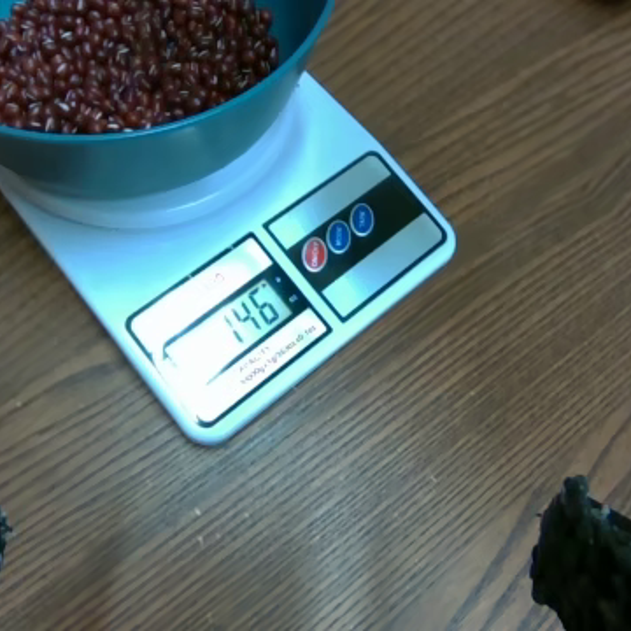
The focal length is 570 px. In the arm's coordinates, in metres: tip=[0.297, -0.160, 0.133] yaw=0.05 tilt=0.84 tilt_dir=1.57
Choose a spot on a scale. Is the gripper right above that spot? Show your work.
Scale: pixel (237, 270)
Going straight down, the gripper lands at: (257, 535)
Gap right in the picture ≈ -0.011 m
Gap up in the picture ≈ 0.105 m
Picture right, in the arm's axes = (cos(yaw), sin(yaw)) = (cos(0.05), sin(0.05)) = (0.999, 0.050)
Picture up, in the arm's axes = (-sin(yaw), cos(yaw)) = (-0.050, 0.999)
Move = gap right × picture right + gap up × picture up = -0.011 × (0.999, 0.050) + 0.105 × (-0.050, 0.999) = (-0.016, 0.104) m
Goal = tip + move = (0.297, -0.160) + (-0.016, 0.104) = (0.281, -0.056) m
Length of the move = √((-0.016)² + 0.104²) = 0.105 m
Lined up (within 0.02 m)? 0.105 ≥ 0.02, so no
